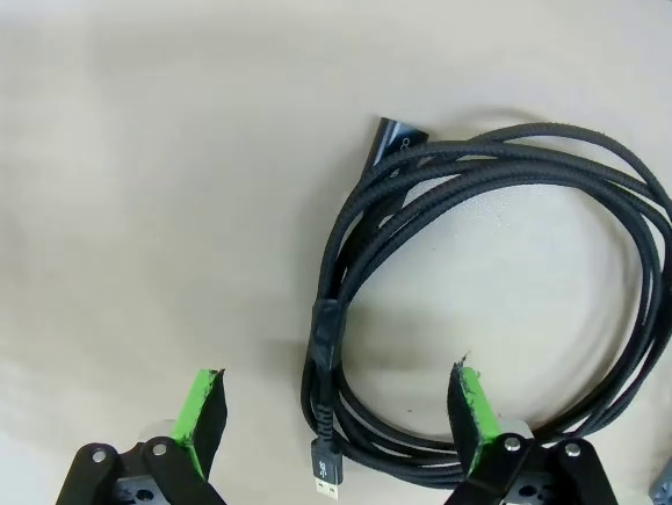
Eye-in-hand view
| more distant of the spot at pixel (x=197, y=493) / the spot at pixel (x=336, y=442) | The spot at pixel (x=336, y=442) |
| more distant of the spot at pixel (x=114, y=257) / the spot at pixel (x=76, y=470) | The spot at pixel (x=114, y=257) |
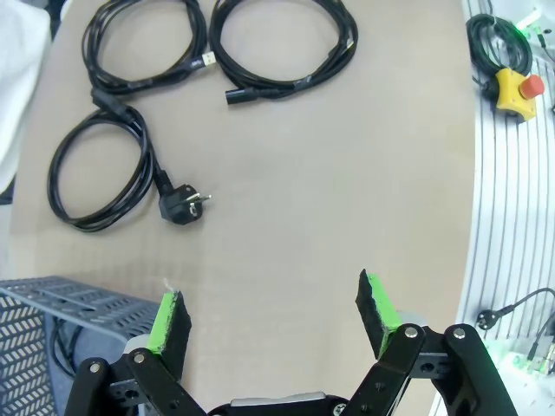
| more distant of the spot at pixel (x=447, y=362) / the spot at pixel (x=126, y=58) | The spot at pixel (x=126, y=58) |
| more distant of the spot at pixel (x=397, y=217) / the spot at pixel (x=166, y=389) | The spot at pixel (x=397, y=217) |
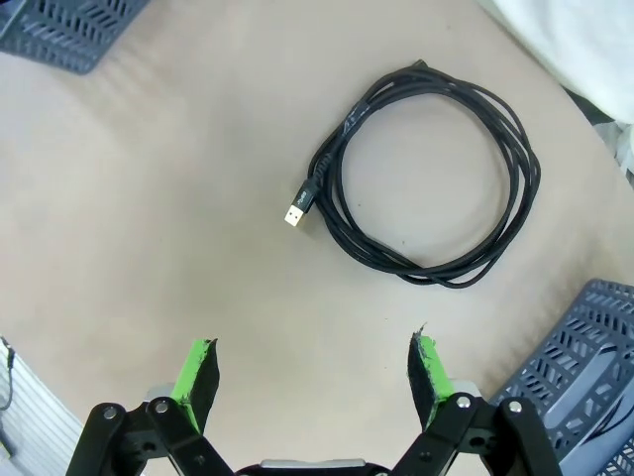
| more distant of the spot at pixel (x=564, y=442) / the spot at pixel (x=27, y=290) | The spot at pixel (x=27, y=290) |
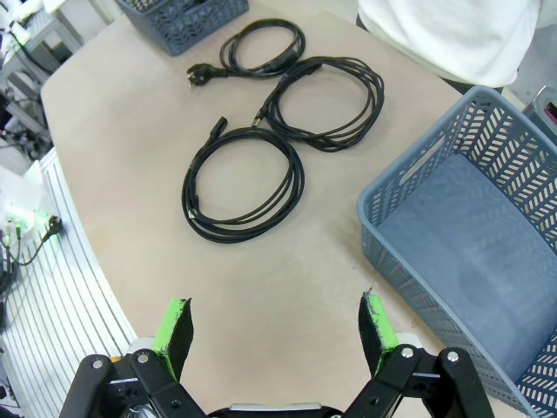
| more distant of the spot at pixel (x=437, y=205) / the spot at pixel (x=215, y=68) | The spot at pixel (x=215, y=68) |
